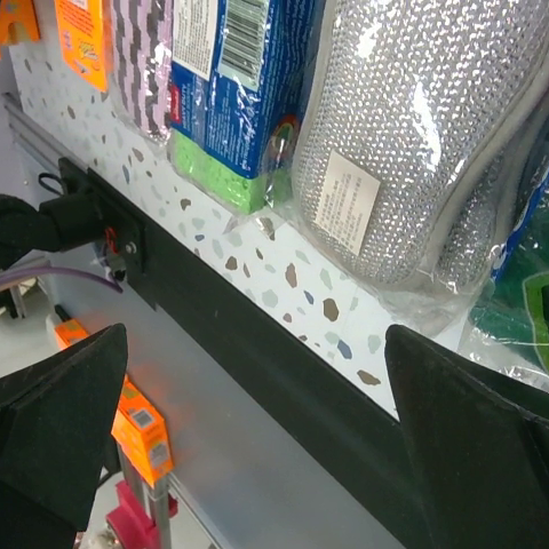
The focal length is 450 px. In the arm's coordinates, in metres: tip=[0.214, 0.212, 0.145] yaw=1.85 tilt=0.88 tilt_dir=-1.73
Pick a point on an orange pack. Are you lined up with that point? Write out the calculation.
Orange pack: at (84, 22)
Going straight down, the gripper lands at: (391, 258)
Gap right in the picture ≈ -0.277 m
Gap up in the picture ≈ 0.087 m
Picture right, in the arm's axes = (cos(yaw), sin(yaw)) = (cos(1.85), sin(1.85)) = (-0.276, 0.961)
Picture up, in the arm's axes = (-sin(yaw), cos(yaw)) = (-0.961, -0.276)
Move = gap right × picture right + gap up × picture up = -0.277 × (-0.276, 0.961) + 0.087 × (-0.961, -0.276) = (-0.007, -0.290) m
Target = tip + move = (0.214, 0.212) + (-0.007, -0.290) = (0.207, -0.078) m
Distance to move = √((-0.007)² + (-0.290)²) = 0.290 m
Lined up (within 0.02 m)? 0.290 ≥ 0.02, so no
